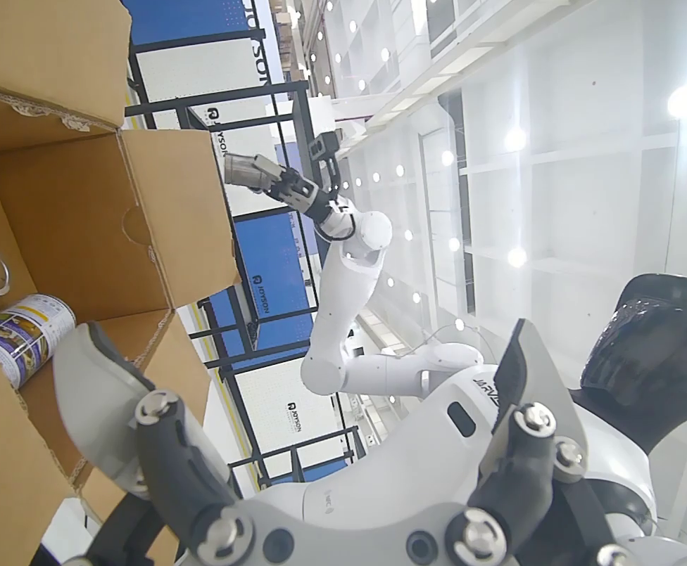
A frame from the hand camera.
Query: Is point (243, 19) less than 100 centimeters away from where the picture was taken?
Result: No
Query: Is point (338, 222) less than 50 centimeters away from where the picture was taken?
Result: No
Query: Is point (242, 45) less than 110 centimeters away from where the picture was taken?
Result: No
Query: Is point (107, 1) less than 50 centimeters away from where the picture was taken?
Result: Yes
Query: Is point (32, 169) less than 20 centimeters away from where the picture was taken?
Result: No
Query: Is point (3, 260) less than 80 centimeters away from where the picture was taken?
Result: Yes
